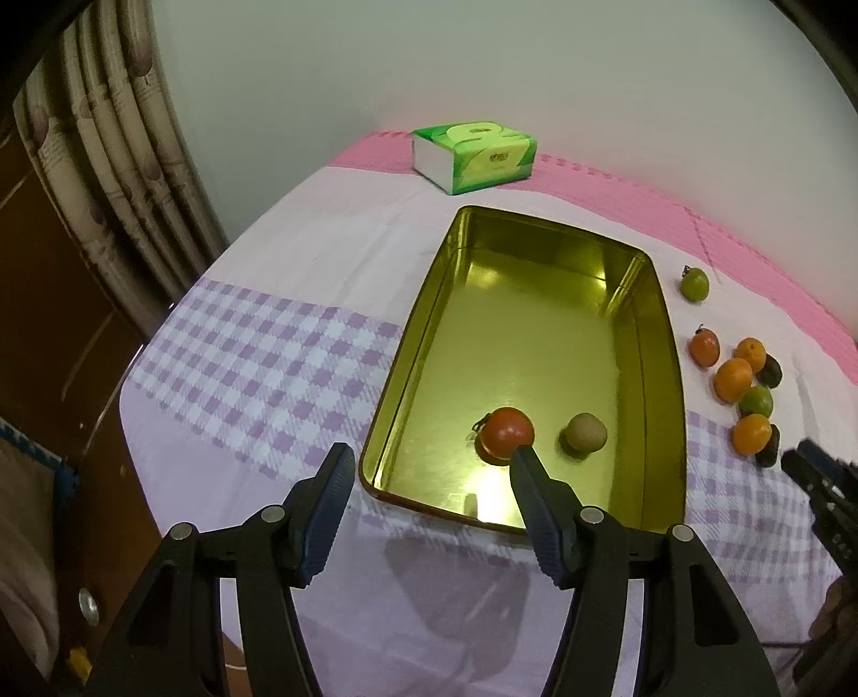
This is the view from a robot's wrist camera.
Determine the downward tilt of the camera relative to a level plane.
56°
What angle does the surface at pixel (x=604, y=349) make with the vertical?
90°
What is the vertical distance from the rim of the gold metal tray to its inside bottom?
4 cm
